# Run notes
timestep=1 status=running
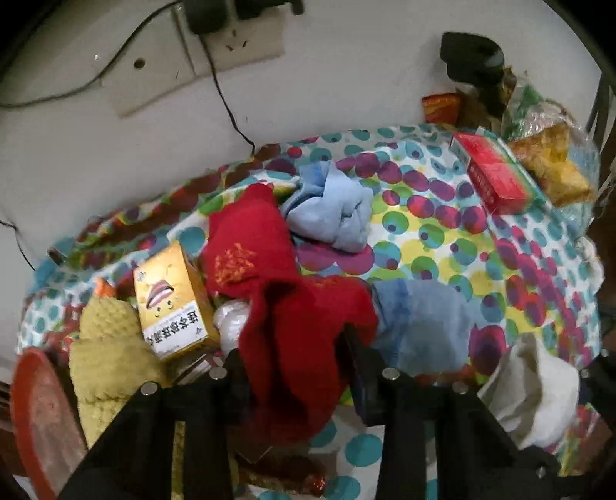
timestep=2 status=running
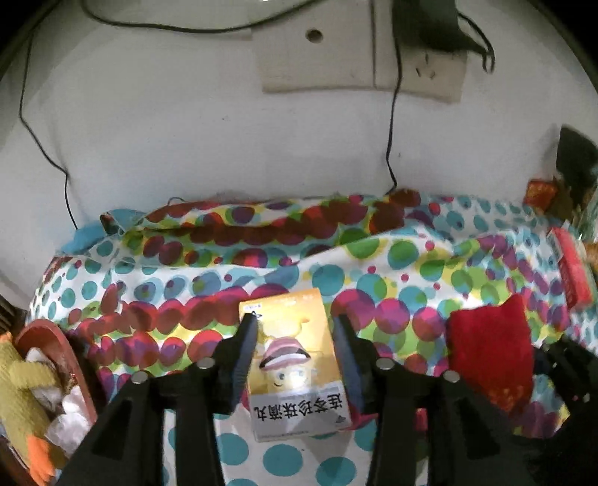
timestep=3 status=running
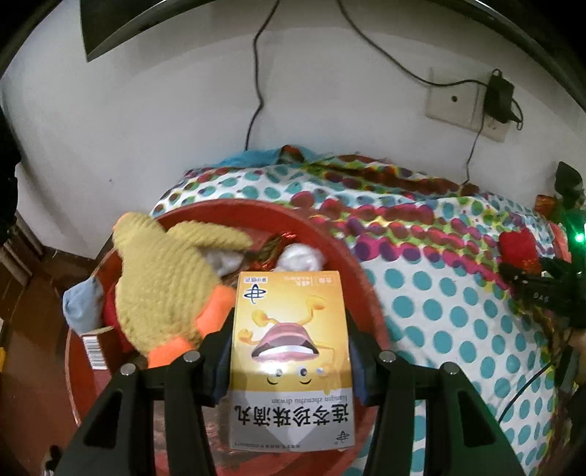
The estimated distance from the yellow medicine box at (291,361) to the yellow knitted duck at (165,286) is 11 cm.
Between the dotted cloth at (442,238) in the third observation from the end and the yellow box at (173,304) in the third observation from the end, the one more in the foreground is the yellow box.
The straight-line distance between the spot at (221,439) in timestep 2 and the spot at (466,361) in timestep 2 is 17 cm.
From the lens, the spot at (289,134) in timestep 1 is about 24 cm away.
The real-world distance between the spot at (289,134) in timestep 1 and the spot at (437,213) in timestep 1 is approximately 18 cm.
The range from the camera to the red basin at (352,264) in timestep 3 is 19 cm.
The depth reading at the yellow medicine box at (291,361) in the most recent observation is 8 cm.
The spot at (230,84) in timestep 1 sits 17 cm from the camera.
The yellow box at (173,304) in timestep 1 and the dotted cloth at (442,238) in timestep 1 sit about 21 cm from each other.
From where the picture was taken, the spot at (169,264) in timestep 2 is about 20 cm away.
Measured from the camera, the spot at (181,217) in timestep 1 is 22 cm away.
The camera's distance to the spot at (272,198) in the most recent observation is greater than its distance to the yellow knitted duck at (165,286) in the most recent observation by 17 cm.
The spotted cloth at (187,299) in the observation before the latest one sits 17 cm from the camera.
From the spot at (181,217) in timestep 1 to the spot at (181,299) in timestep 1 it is 11 cm.
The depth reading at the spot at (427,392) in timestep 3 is 6 cm.
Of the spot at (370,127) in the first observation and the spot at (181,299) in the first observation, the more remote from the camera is the spot at (370,127) in the first observation.
